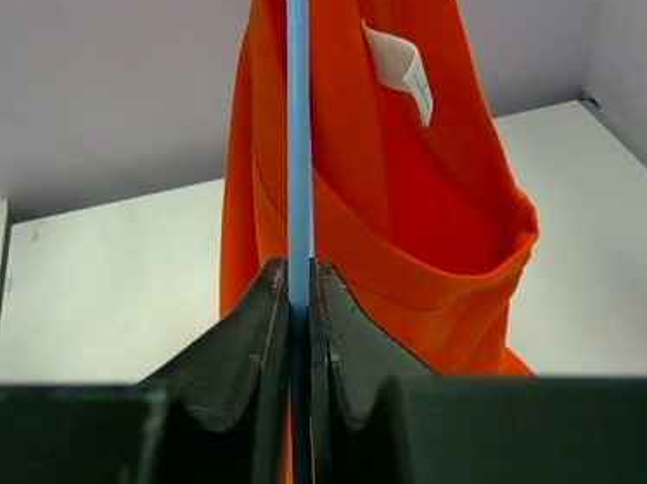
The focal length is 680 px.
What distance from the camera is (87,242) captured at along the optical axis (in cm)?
72.6

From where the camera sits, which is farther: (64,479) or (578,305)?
(578,305)

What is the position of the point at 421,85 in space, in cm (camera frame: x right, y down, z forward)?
(3.0, -4.9, 21.0)

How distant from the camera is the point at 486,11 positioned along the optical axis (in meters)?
0.777

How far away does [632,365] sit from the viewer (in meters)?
0.587

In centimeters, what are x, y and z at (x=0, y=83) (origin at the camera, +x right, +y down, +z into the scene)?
(-33.0, -16.1, 67.1)

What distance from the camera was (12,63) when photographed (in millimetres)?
660

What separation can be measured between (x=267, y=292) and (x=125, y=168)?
705 millimetres

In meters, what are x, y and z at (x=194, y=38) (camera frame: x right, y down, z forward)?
(-0.135, -0.214, 0.697)

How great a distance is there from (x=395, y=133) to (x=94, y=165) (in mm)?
615

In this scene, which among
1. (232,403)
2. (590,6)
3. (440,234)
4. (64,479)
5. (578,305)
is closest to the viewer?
(64,479)

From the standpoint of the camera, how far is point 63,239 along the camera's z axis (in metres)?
0.730

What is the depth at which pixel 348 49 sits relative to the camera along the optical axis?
195 millimetres

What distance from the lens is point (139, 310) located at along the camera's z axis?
2.150ft

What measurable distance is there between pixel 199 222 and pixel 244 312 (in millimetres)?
642

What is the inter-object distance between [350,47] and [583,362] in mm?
476

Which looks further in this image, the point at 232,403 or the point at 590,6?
the point at 590,6

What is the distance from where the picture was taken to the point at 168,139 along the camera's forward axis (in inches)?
30.42

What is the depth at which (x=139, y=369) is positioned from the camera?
608 millimetres

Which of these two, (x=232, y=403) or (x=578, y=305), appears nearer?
(x=232, y=403)

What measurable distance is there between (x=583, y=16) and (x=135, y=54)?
21.18 inches

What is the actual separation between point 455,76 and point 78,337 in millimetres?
516

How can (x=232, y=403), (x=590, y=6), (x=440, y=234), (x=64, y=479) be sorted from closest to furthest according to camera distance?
(x=64, y=479) < (x=232, y=403) < (x=440, y=234) < (x=590, y=6)
